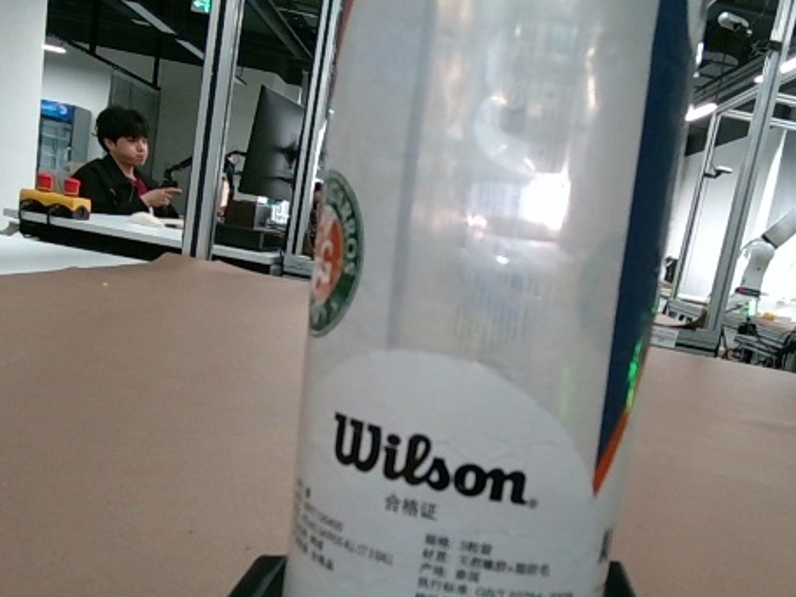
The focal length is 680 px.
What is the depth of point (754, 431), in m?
0.650
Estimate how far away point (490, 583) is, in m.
0.118
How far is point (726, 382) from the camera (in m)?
0.943
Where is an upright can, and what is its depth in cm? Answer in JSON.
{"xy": [476, 333], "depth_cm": 11.5}
